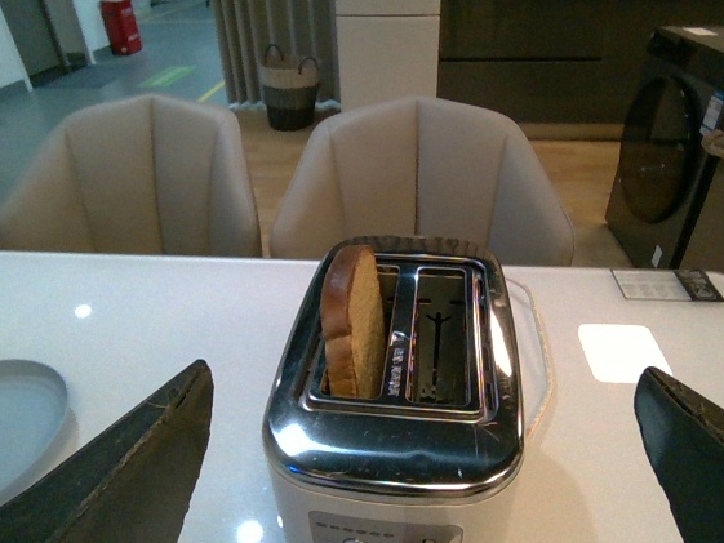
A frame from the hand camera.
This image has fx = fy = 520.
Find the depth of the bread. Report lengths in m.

0.329 m

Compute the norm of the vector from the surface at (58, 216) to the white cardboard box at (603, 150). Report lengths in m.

I don't see the white cardboard box anywhere in the frame.

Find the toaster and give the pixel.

(399, 427)

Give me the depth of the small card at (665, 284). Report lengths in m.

0.706 m

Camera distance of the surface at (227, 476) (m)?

0.480 m

